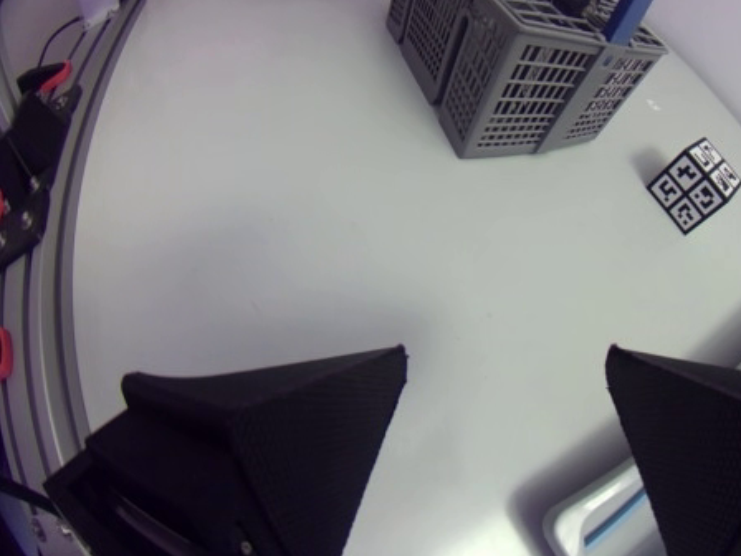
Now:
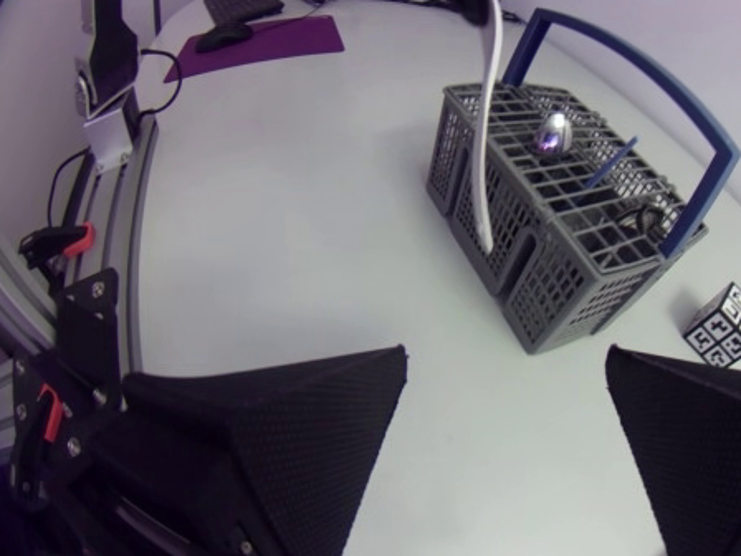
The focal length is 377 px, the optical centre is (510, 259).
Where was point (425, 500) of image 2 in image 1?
[307, 289]
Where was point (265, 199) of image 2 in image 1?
[229, 31]
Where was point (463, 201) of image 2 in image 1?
[414, 16]
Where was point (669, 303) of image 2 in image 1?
[631, 155]
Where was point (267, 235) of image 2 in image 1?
[223, 56]
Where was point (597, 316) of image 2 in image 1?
[535, 116]
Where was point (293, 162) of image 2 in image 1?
[263, 6]
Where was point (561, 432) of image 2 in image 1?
[484, 240]
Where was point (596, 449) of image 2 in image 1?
[525, 268]
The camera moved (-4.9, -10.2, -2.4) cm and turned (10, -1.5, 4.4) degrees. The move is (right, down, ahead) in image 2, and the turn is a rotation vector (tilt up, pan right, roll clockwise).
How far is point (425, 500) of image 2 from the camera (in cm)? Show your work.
Match in image 1: (307, 289)
Lens distortion: too large to triangulate
Estimated depth ≈ 20.7 cm
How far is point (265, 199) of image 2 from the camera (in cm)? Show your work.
Match in image 1: (229, 31)
Lens distortion: too large to triangulate
Estimated depth ≈ 31.4 cm
